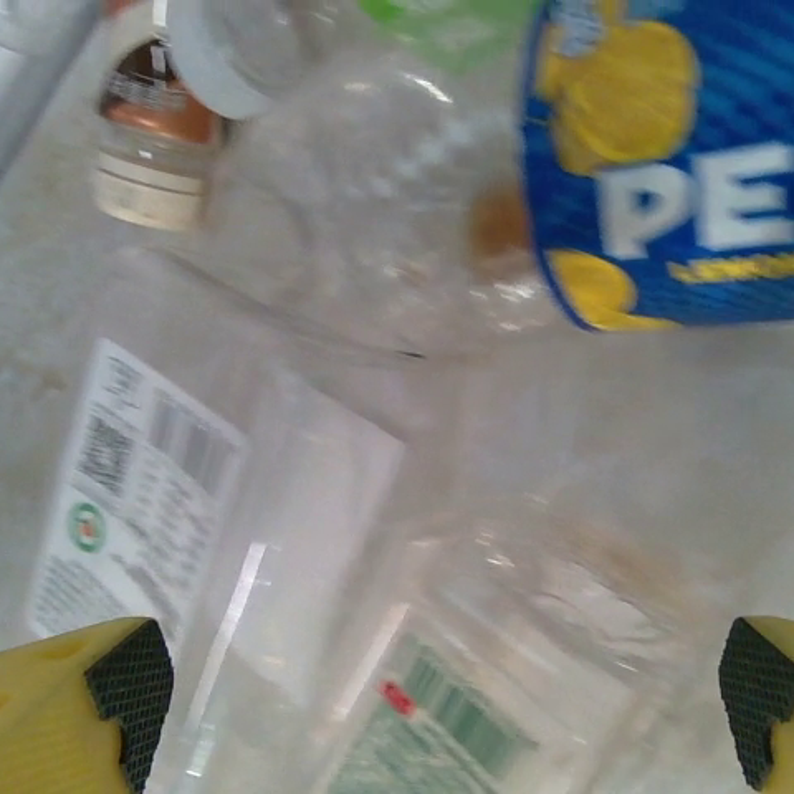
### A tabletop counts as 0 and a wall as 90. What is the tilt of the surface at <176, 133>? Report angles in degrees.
76

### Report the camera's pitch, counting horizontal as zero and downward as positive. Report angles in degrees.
53

